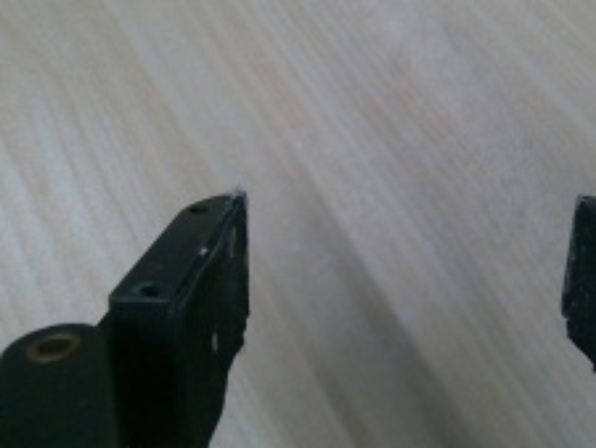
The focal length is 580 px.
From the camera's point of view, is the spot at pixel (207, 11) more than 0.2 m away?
No.
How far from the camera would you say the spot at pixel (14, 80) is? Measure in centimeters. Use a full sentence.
Looking through the camera, the spot at pixel (14, 80) is about 15.6 cm away.
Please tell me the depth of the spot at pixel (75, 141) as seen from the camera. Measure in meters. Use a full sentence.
The spot at pixel (75, 141) appears at a camera distance of 0.151 m.
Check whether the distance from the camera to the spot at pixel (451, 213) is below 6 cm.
No.
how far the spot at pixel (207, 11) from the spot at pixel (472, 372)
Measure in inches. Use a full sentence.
The spot at pixel (472, 372) lies at a distance from the spot at pixel (207, 11) of about 4.5 in.
